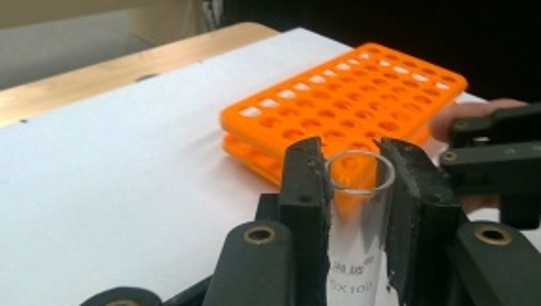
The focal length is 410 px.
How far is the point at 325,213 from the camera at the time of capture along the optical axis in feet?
0.277

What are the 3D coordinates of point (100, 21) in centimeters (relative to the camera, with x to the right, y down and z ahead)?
(-92.6, -72.2, 236.0)

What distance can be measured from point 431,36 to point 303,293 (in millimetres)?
1157

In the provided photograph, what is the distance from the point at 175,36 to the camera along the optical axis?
1.995 m

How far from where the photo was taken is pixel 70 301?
0.238 metres

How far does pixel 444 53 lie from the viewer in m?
1.083

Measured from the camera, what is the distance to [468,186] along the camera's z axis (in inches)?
6.13

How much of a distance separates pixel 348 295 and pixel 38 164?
30.4cm

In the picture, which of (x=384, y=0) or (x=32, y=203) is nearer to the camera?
(x=32, y=203)

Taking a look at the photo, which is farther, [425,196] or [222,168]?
[222,168]

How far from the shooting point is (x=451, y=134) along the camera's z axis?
18.5 centimetres

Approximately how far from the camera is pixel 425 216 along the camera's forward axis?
0.076 m

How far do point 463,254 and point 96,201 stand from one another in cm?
28.3

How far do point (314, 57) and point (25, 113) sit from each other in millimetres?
330

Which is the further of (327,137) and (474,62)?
(474,62)

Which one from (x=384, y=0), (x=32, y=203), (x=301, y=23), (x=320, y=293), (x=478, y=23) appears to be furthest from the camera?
(x=301, y=23)

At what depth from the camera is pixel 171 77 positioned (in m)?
0.463

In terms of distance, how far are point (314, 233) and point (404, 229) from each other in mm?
20

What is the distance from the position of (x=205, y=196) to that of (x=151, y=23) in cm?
198.2

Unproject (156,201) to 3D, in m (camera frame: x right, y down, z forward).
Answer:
(-0.082, 0.036, 0.307)

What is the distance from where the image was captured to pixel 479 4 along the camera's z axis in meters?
0.974

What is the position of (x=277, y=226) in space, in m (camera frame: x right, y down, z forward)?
(0.001, 0.014, 0.077)

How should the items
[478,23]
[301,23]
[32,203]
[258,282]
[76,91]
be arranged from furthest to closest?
[301,23], [478,23], [76,91], [32,203], [258,282]
